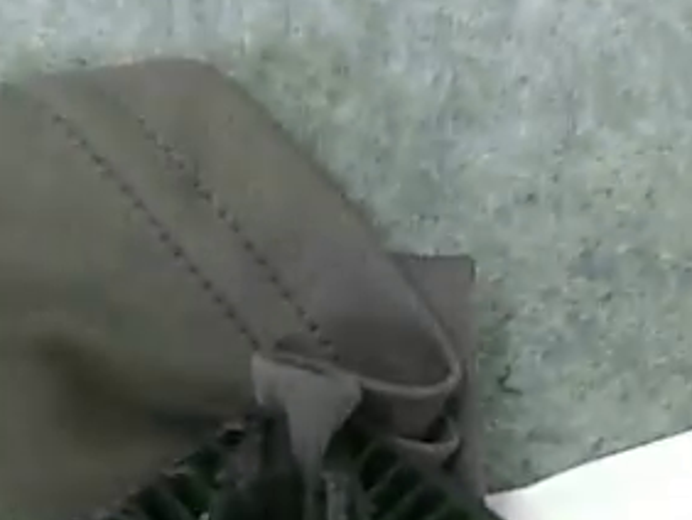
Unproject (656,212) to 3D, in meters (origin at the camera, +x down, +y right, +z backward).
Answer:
(-0.006, 0.040, -0.144)

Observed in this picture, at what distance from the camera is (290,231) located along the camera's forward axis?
135 mm

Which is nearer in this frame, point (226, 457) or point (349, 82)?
point (226, 457)

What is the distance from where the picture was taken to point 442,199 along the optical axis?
144 mm

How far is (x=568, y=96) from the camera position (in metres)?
0.142

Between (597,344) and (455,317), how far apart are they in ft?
0.065

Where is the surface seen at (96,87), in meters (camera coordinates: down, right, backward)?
(-0.021, -0.030, -0.137)

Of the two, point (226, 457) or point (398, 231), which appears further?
point (398, 231)

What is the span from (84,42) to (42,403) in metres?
0.045

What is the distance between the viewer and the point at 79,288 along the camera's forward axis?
0.134 metres

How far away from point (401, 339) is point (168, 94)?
0.136 ft

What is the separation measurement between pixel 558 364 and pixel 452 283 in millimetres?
18

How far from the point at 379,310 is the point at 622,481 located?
4.2cm

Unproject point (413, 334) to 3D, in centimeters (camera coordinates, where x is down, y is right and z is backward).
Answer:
(0.9, 0.8, -13.5)

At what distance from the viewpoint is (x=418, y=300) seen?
137 millimetres

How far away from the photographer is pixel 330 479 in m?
0.126

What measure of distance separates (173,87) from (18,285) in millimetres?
30

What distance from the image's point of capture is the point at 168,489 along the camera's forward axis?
11.3cm

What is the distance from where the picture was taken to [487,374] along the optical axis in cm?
14.7

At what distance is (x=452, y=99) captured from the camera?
0.467 ft
